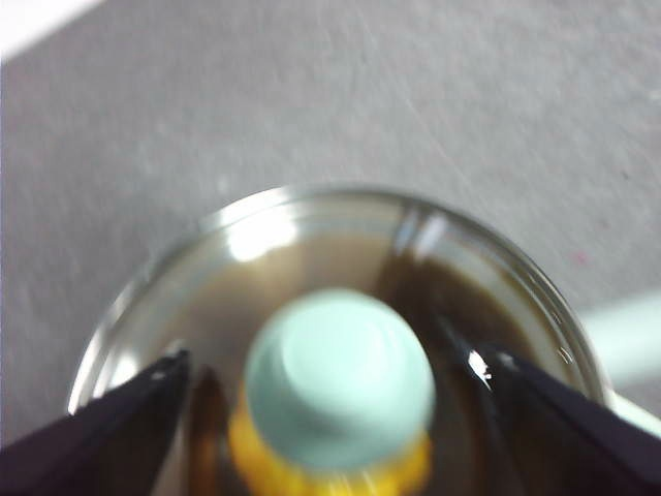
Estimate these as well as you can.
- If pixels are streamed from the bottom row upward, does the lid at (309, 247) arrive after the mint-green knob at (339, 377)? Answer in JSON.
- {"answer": "yes"}
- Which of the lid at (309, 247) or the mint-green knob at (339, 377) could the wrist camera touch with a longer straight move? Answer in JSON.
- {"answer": "the lid"}
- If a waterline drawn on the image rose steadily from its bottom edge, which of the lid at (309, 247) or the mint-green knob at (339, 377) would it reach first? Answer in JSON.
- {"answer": "the mint-green knob"}
